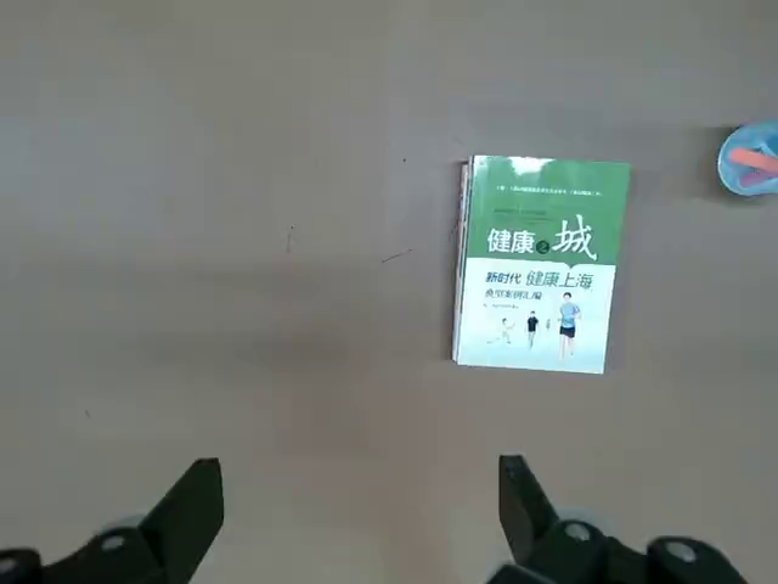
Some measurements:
**how far ahead of the gripper tips is the book located at [539, 218] along its axis
Give it in millimeters. Number only.**
384

**In the wrist camera image, what side-to-side and up-down translation aligns the tool tip with the book located at [539, 218] in millimeters?**
173 right / 95 up

